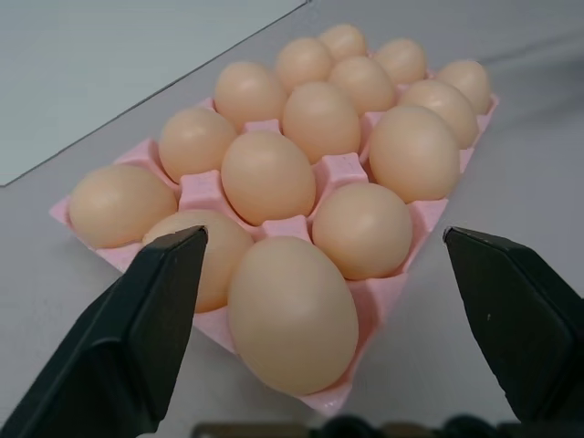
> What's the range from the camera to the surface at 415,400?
Depth: 12.8 cm.
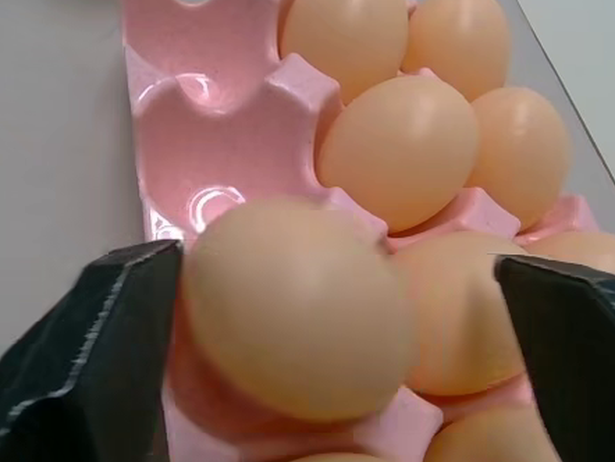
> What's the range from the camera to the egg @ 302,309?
Depth: 9.7 cm.
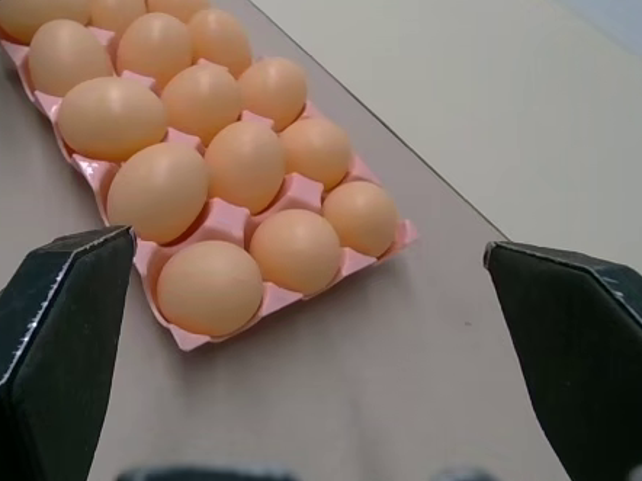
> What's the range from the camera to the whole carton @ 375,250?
Depth: 28.4 cm.
